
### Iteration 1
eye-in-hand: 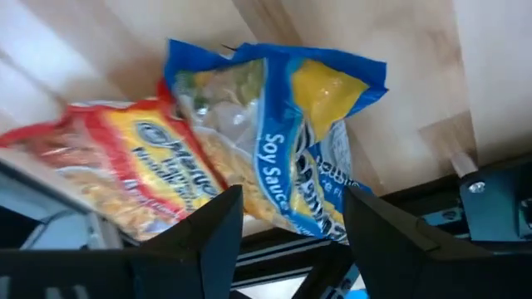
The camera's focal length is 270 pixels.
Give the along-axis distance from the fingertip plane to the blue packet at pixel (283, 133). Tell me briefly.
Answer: The blue packet at pixel (283, 133): 14 mm.

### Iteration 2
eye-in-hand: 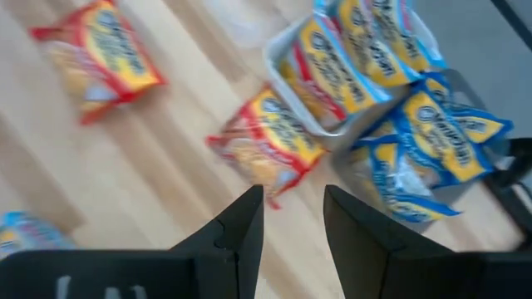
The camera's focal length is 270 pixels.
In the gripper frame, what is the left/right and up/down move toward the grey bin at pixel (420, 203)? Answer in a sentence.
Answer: Adjust 160 mm right and 107 mm down.

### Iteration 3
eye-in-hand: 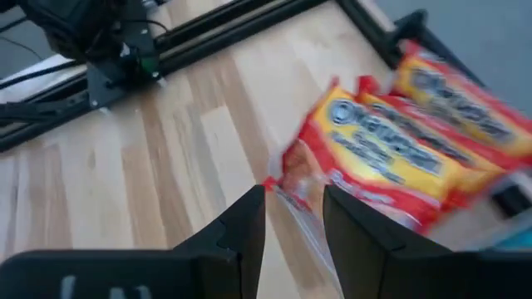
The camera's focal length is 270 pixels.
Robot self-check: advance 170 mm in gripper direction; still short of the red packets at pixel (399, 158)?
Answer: No
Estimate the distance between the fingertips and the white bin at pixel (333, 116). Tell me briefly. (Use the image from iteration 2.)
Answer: 245 mm from the fingertips.
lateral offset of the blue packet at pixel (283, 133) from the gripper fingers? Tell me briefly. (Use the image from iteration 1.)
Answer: Approximately 5 mm left.
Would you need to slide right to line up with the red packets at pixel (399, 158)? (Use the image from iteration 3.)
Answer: Yes
